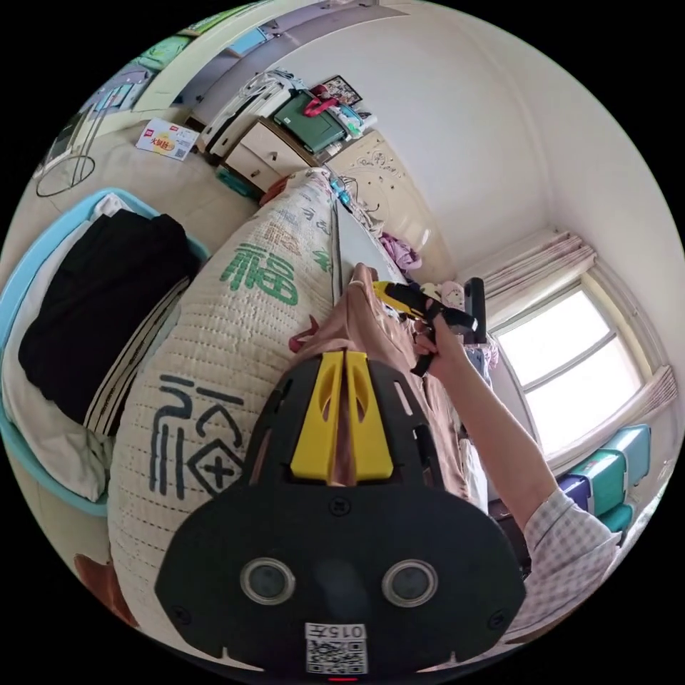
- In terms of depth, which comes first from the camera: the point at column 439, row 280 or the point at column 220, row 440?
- The point at column 220, row 440.
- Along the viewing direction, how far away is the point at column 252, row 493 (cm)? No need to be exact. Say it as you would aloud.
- Five centimetres.
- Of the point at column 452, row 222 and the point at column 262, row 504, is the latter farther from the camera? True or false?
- False.
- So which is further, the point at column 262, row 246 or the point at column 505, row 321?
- The point at column 505, row 321.
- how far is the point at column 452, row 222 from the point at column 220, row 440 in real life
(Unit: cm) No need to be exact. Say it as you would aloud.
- Two hundred seventy-three centimetres.
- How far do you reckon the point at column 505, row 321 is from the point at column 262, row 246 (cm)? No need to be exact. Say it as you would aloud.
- Two hundred seventy-nine centimetres.
